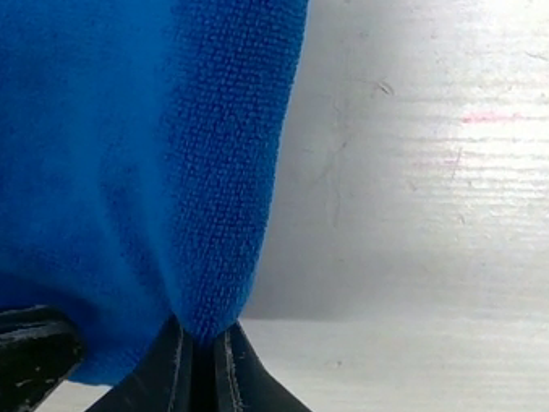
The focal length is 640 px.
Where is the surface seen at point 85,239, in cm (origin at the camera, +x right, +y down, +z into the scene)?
(-4.7, 0.8, 15.3)

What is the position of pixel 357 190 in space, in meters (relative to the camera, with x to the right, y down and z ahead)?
(0.022, -0.004, 0.176)

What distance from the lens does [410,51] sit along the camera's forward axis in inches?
6.42

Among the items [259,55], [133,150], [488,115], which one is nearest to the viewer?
[259,55]

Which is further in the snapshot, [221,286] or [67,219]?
[67,219]

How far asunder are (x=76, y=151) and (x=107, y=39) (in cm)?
2.9

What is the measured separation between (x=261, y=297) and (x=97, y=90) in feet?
0.266

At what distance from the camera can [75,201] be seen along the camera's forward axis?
0.498 ft

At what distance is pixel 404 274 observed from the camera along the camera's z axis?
0.183m

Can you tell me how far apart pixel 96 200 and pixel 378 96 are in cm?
7.5

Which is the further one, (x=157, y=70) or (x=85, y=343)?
(x=85, y=343)

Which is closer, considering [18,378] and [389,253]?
[18,378]

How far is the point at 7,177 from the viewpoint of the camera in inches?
6.21

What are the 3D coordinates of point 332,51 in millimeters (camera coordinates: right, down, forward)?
(14, -38, 165)

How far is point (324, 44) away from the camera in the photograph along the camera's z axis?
0.165 meters

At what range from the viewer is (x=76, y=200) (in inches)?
5.95

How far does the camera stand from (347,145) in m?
0.172

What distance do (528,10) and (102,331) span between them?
0.128 metres

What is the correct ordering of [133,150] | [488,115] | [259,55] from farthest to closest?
[488,115]
[133,150]
[259,55]

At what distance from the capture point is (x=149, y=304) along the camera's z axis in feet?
0.488

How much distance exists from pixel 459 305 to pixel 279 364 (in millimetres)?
56

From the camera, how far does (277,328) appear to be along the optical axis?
0.632 feet

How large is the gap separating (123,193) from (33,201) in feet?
0.101
